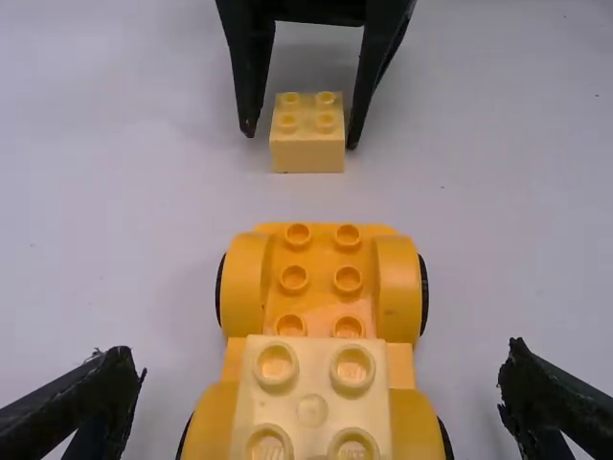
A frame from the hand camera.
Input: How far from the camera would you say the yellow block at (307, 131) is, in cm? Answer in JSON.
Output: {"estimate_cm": 15.9}
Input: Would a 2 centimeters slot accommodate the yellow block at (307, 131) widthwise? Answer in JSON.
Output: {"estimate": false}
